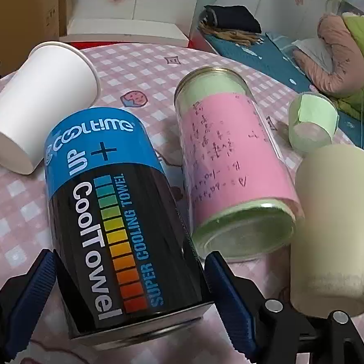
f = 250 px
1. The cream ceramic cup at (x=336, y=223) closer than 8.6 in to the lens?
yep
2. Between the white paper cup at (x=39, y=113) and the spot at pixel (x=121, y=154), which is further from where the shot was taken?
the white paper cup at (x=39, y=113)
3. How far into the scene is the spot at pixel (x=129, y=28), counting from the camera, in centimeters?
117 cm
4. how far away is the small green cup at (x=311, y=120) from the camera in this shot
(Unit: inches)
9 in
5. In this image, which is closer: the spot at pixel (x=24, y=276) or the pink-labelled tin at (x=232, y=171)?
the spot at pixel (x=24, y=276)
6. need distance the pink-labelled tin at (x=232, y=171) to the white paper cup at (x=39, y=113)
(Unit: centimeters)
12 cm
